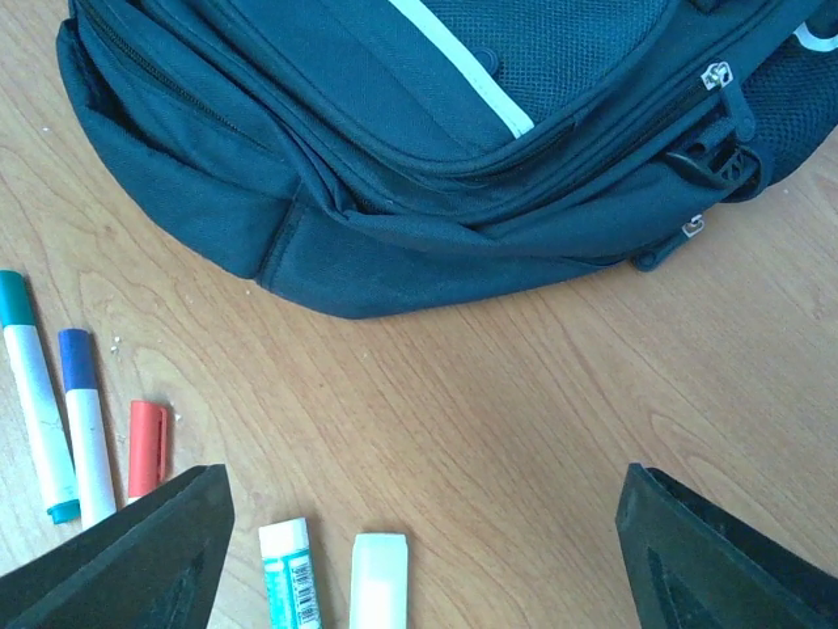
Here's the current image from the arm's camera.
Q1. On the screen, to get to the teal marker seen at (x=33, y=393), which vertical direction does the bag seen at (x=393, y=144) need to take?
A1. down

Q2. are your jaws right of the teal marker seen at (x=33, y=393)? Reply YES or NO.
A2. YES

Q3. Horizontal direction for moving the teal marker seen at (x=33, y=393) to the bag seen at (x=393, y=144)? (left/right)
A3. right

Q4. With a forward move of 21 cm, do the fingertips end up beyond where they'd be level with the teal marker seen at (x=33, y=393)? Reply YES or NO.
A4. YES

